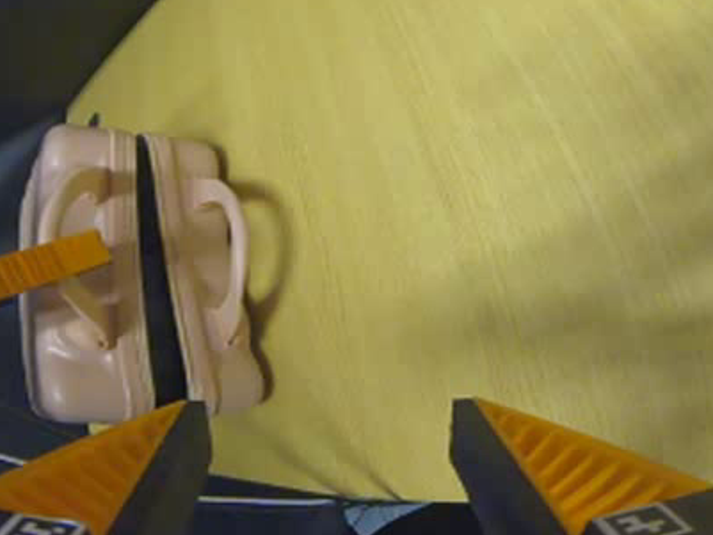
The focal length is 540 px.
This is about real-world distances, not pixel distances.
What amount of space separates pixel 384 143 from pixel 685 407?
27.2 centimetres

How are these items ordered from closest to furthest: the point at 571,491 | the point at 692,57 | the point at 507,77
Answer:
the point at 571,491 → the point at 692,57 → the point at 507,77

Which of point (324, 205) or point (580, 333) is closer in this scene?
point (580, 333)

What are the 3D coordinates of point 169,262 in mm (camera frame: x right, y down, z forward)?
(-147, -4, 410)

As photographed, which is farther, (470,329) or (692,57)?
(470,329)

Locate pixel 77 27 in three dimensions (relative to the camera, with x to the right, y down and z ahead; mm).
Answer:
(-381, -374, 597)

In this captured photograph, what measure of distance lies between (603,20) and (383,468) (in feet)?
1.16

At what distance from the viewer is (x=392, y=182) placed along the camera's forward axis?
1.172 ft

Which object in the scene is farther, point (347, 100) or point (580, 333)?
point (347, 100)

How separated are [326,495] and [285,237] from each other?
237mm

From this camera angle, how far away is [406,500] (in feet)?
1.10

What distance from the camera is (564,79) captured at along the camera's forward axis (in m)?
0.27

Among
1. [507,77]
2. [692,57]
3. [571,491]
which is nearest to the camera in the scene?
[571,491]

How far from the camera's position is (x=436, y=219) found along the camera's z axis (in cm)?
33.2

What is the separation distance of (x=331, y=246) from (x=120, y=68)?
543 mm

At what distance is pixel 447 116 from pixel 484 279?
0.12 m

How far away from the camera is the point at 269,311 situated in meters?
0.44

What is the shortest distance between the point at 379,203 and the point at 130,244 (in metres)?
0.20

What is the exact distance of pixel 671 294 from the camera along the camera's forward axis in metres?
0.23

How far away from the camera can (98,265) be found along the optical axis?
0.37 m

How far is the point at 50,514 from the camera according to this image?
0.08 metres

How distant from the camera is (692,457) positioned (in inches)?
8.38

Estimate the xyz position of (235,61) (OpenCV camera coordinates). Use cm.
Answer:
(-11.8, -23.4, 49.5)
